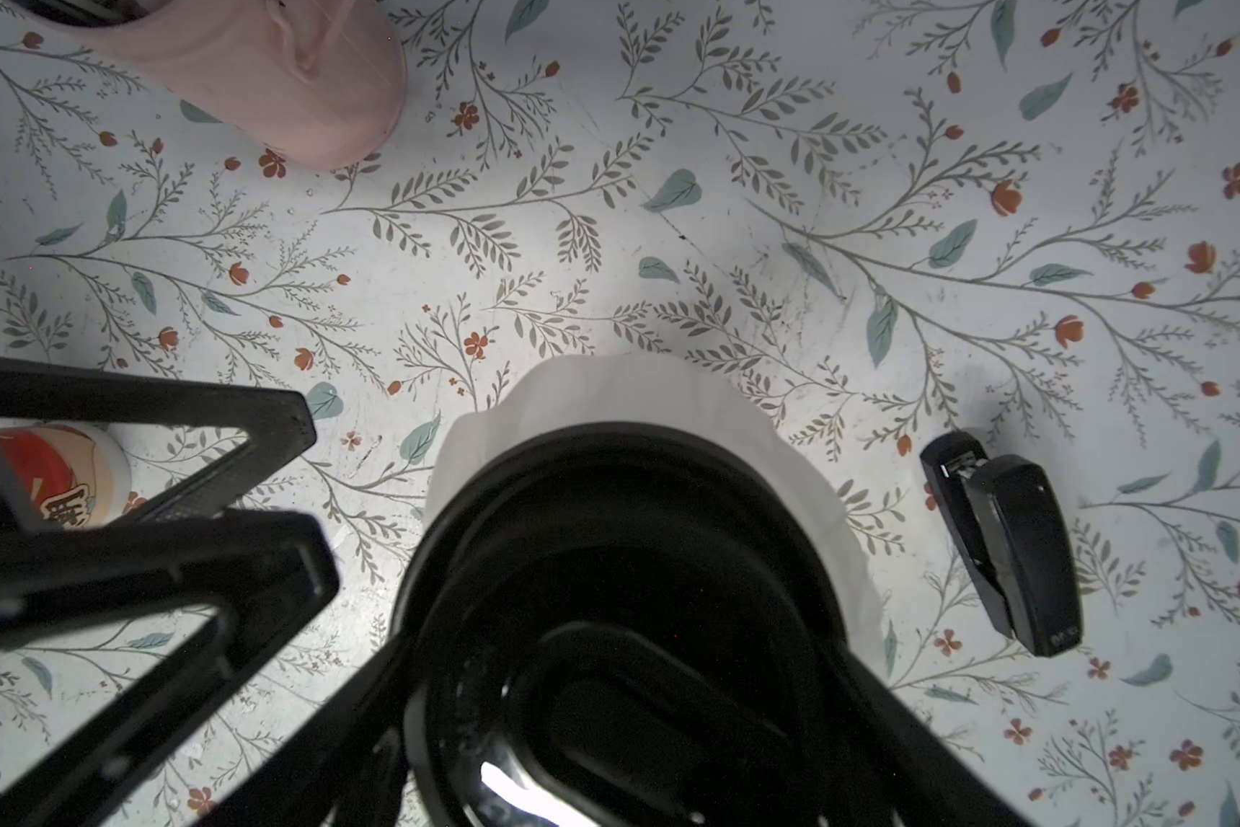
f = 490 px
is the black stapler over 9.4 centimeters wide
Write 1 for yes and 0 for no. 0
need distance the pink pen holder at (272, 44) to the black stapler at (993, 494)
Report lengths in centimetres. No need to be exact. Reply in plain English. It's about 35 centimeters.
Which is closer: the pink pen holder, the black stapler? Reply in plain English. That would be the pink pen holder.
